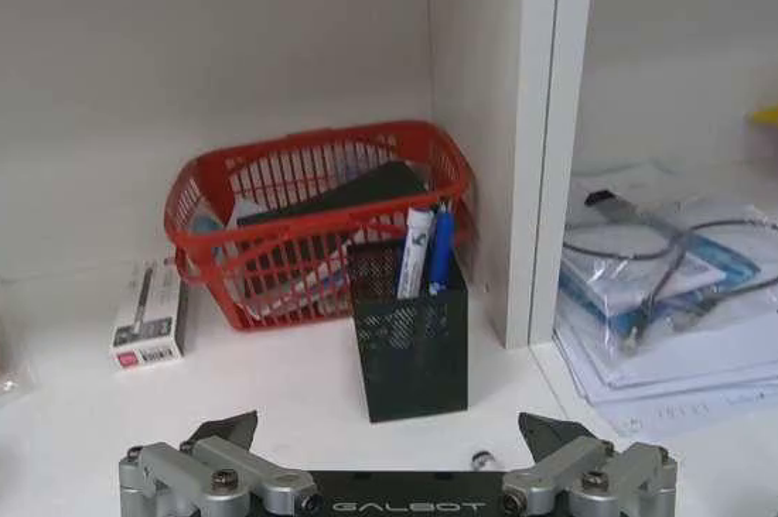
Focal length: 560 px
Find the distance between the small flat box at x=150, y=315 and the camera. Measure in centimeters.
49.2
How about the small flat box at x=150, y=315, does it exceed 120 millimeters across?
No.
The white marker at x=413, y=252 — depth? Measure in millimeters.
370
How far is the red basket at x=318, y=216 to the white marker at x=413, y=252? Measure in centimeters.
8.2
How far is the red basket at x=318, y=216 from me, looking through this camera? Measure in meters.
0.409
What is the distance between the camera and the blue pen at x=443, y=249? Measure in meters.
0.367
